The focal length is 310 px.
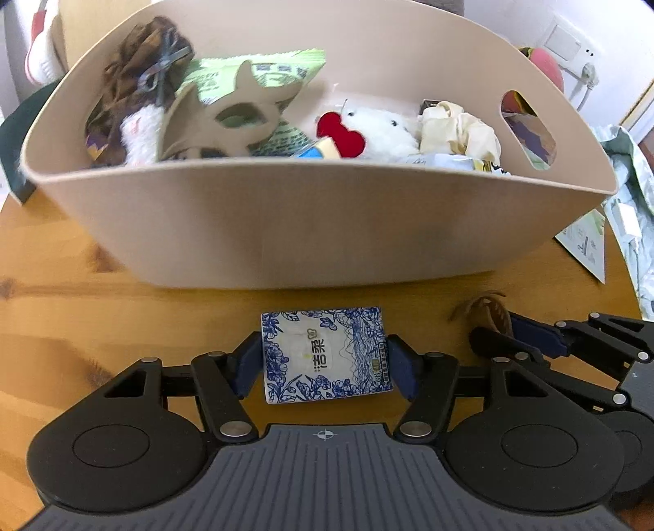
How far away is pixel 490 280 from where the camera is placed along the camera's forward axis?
0.662 feet

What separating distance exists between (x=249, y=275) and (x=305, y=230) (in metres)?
0.050

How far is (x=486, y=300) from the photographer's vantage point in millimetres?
178

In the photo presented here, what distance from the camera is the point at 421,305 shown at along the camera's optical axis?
7.29 inches

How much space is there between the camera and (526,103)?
0.844 ft

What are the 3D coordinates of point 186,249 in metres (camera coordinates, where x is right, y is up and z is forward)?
(-0.053, 0.007, 0.109)

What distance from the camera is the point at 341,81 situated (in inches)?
9.27

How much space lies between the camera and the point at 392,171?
0.073 meters

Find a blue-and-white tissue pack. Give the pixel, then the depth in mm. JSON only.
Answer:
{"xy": [322, 356], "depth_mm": 130}

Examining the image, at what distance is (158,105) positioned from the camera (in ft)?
0.390

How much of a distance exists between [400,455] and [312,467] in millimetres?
18

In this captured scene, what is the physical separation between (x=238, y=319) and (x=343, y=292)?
0.208ft

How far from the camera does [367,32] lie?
0.193 metres

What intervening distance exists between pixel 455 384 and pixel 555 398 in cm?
3.1

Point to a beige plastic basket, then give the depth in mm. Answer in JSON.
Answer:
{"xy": [311, 228], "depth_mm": 101}

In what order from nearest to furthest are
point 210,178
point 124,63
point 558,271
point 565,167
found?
point 210,178, point 124,63, point 565,167, point 558,271

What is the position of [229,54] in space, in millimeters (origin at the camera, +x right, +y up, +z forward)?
(-78, 173, 194)

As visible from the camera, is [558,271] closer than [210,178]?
No

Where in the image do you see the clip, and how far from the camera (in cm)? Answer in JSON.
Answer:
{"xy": [488, 313], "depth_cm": 17.3}
